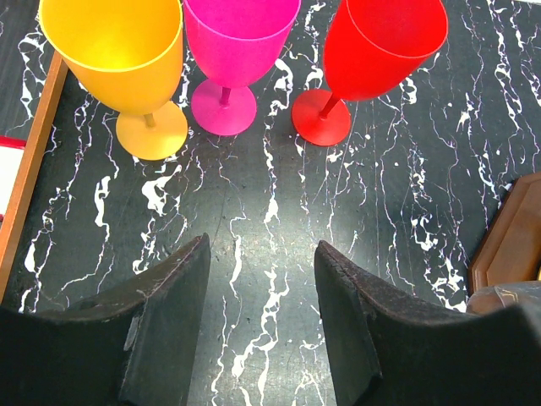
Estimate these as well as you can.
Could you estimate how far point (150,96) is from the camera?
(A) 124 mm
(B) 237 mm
B

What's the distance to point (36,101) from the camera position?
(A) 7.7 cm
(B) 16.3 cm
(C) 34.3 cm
C

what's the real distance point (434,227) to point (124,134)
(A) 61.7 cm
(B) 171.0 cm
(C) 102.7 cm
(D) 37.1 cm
D

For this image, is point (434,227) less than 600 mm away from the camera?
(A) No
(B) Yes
B

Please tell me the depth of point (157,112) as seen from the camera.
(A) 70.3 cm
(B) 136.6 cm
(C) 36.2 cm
C

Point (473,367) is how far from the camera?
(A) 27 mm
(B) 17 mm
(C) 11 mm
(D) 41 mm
D

